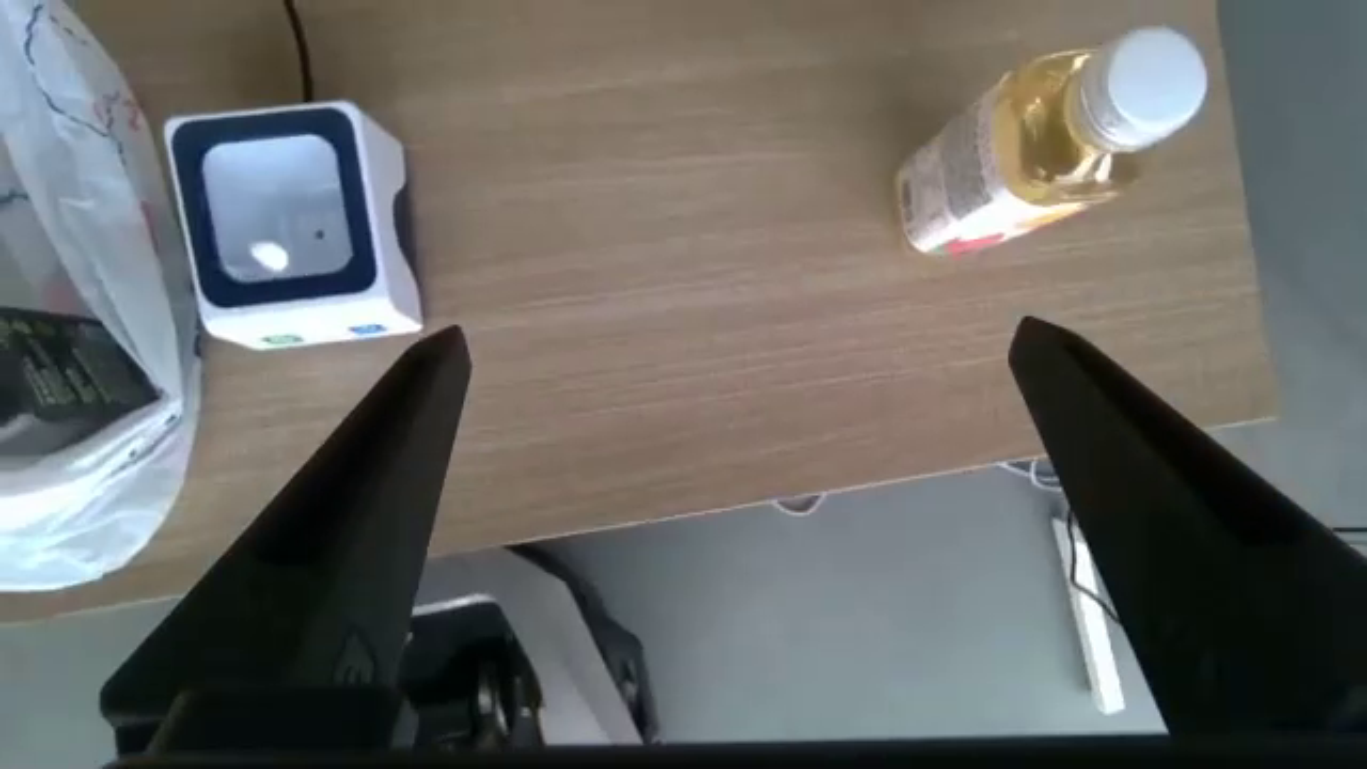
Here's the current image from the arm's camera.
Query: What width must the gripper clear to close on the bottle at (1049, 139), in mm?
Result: 65 millimetres
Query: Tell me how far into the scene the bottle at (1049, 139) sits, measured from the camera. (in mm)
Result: 278 millimetres
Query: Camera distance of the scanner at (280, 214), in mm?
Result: 337 millimetres
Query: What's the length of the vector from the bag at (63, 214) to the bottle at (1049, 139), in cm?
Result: 43.3 centimetres
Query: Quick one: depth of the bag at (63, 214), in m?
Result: 0.319 metres
